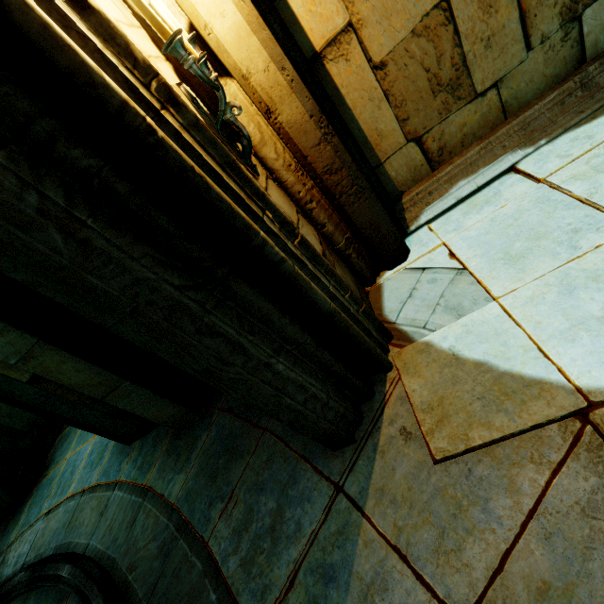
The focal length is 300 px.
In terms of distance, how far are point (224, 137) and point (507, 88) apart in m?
2.43

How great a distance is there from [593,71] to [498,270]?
1.86m

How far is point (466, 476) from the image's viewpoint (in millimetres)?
1578

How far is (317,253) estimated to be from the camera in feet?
6.07

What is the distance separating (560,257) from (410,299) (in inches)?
38.9

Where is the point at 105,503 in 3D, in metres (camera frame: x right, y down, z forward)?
(-2.40, 2.45, 3.68)

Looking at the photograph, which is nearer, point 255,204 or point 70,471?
point 255,204

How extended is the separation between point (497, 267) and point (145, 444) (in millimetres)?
4364

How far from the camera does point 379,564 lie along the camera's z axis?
1.59 metres

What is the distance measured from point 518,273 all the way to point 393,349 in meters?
0.99

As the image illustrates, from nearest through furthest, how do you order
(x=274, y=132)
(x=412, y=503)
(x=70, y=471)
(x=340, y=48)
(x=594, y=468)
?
1. (x=594, y=468)
2. (x=412, y=503)
3. (x=274, y=132)
4. (x=340, y=48)
5. (x=70, y=471)

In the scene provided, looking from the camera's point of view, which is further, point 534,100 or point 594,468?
point 534,100

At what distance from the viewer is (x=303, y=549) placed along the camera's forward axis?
1.88 m

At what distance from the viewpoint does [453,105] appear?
8.39ft

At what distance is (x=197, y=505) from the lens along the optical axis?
2678mm

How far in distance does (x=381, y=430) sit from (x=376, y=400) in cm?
22

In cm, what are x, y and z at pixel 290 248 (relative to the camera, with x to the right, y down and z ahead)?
(-7, -30, 169)

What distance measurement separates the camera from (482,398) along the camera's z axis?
1.72 m

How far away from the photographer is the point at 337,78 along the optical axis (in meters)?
2.38

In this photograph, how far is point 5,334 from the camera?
2516mm

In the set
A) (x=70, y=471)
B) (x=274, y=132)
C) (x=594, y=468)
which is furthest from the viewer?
(x=70, y=471)

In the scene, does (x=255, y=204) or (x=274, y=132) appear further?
(x=274, y=132)

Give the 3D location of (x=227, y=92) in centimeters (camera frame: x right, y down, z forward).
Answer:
(-46, -131, 189)
